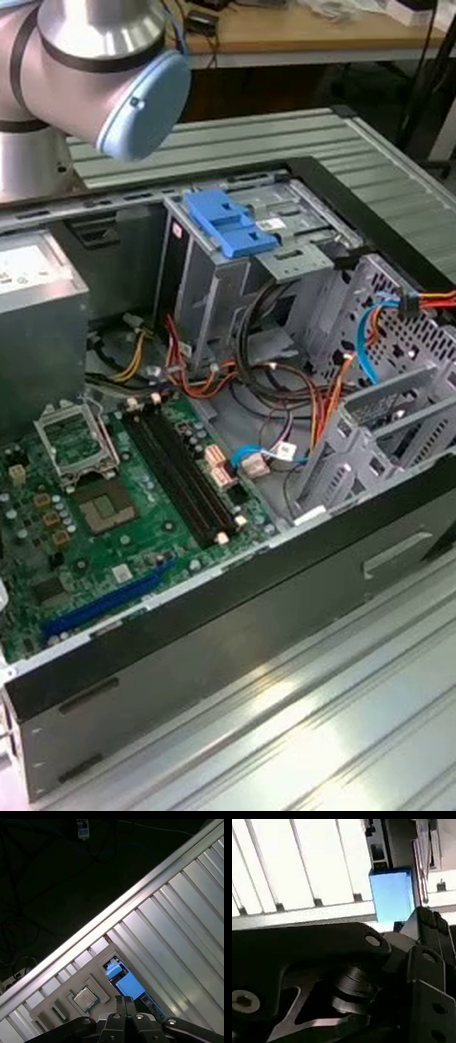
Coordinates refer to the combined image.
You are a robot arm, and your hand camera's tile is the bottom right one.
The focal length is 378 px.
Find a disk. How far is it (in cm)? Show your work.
Pixel: (392, 892)
Opposite edges: (371, 897), (414, 893)
Span in pixels = √((414 − 371)² + (897 − 893)²) = 43 px
Actual span ≈ 2.1 cm
Depth = focal length × actual span / span in pixels = 378 × 2.1 / 43 = 18.5 cm
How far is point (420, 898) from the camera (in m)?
0.192
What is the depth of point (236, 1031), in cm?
6.7
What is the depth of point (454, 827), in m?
0.309
